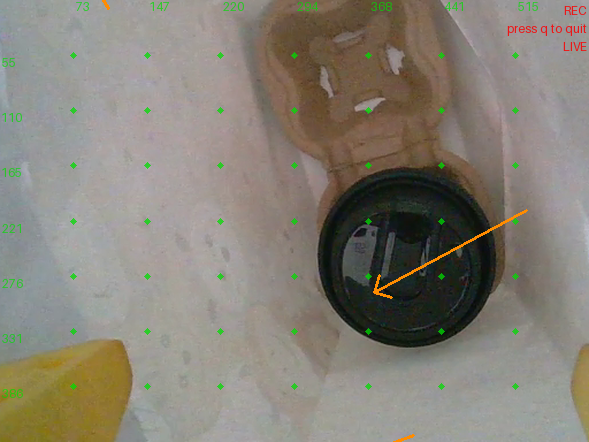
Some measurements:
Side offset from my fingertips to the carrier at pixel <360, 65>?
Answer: Right 0.005 m.
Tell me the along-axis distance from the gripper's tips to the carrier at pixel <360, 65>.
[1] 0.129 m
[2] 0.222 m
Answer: 2
